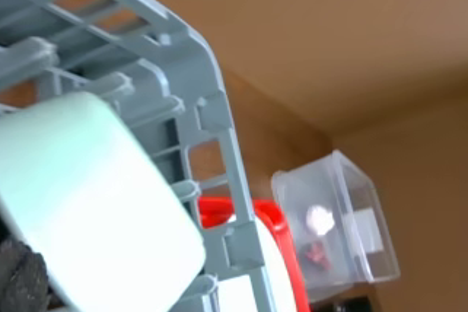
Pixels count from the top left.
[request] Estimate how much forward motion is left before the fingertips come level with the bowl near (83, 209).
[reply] 58 millimeters
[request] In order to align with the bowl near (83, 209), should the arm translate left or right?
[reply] Left
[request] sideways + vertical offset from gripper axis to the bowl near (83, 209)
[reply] Left by 64 millimeters, then down by 32 millimeters
